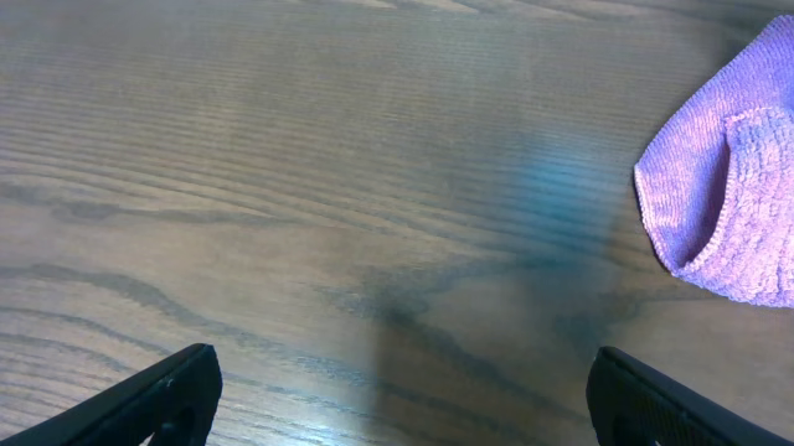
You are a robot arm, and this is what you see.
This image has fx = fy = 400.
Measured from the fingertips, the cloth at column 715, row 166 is 21.8 centimeters away.
